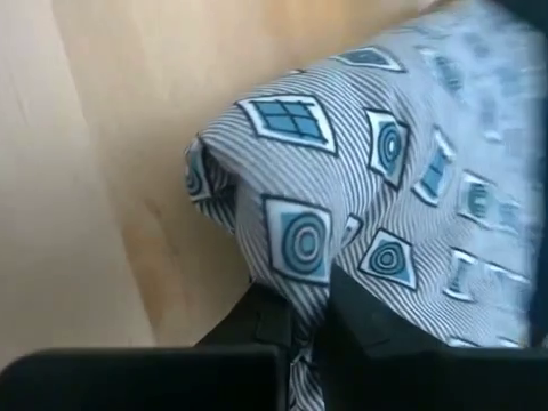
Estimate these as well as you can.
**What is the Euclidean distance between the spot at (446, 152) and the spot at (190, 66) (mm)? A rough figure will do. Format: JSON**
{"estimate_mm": 102}

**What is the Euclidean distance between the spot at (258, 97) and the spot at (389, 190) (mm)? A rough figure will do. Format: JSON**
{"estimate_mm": 56}

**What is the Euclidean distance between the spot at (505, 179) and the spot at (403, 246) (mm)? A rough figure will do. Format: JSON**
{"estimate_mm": 91}

